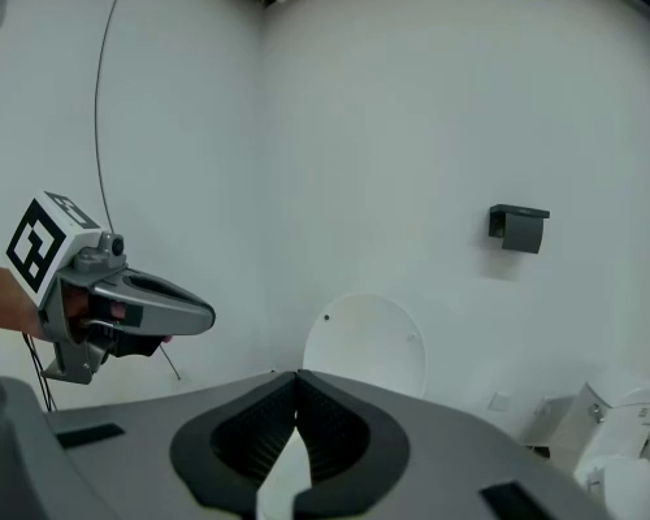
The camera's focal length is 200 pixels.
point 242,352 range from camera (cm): 95
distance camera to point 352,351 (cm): 56
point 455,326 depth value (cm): 67
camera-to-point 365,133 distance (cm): 73
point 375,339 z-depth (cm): 53
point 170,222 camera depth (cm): 61
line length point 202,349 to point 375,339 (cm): 76
